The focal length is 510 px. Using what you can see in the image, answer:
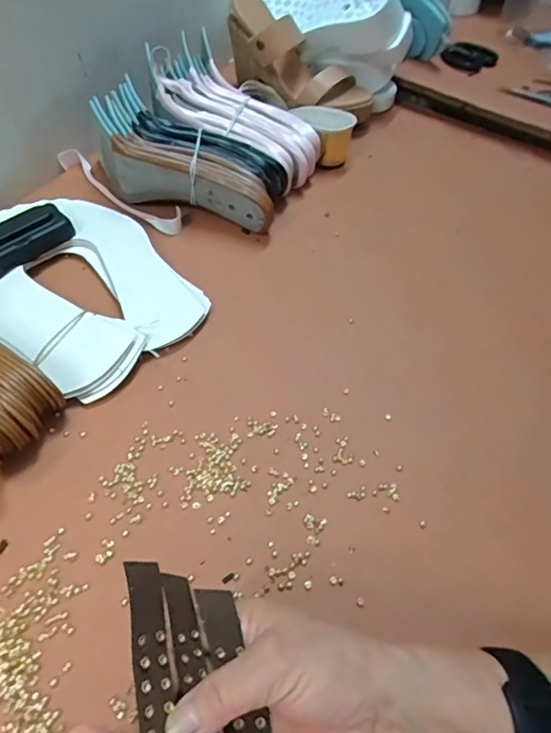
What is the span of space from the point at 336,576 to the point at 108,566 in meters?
0.158

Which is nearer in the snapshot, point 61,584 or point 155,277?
point 61,584

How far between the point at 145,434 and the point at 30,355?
0.126 metres

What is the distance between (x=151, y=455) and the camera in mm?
406

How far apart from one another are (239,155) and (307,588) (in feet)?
1.411

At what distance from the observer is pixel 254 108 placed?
0.587 meters

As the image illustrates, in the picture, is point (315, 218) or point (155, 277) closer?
point (155, 277)

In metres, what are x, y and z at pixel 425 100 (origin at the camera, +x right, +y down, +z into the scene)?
(0.226, -0.402, 0.740)

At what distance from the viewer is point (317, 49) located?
681mm

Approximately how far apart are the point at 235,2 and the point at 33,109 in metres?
0.306

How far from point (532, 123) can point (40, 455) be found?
75.9 centimetres

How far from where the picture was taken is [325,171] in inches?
24.91

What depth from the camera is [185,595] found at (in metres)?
0.276

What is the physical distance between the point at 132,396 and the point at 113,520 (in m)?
0.104

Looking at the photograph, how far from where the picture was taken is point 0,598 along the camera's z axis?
344mm

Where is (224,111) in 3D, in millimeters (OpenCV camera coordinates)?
(-59, -298, 573)

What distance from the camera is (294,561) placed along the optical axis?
1.200ft

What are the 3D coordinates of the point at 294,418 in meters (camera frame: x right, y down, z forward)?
(0.016, 0.043, 0.428)

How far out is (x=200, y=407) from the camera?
43.1 cm

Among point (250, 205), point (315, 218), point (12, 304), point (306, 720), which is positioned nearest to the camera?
point (306, 720)

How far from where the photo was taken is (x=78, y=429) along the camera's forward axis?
41.6 cm

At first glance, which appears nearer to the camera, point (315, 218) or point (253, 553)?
point (253, 553)

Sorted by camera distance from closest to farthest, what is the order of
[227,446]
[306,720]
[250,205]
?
[306,720] → [227,446] → [250,205]
